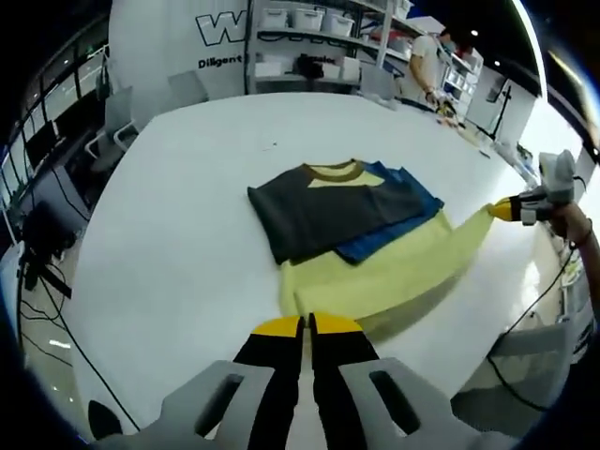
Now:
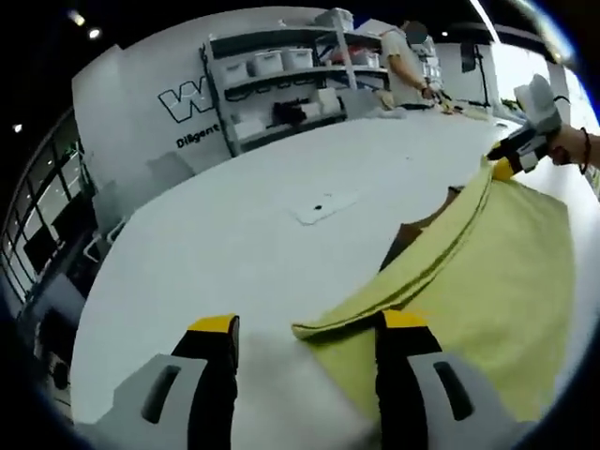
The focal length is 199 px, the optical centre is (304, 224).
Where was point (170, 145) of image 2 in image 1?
[192, 65]
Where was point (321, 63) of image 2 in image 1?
[359, 34]
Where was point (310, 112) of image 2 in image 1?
[329, 73]
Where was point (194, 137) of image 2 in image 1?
[216, 61]
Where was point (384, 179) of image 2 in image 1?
[322, 142]
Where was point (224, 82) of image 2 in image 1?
[261, 24]
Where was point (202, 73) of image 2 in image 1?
[245, 7]
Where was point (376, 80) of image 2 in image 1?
[405, 68]
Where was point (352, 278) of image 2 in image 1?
[272, 173]
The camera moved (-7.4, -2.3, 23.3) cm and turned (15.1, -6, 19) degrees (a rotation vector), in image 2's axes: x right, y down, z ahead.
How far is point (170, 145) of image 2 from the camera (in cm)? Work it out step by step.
Match in image 1: (192, 65)
Lens distortion: too large to triangulate
Estimated depth ≈ 173.4 cm
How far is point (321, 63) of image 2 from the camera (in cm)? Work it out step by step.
Match in image 1: (359, 34)
Lens distortion: too large to triangulate
Estimated depth ≈ 214.7 cm
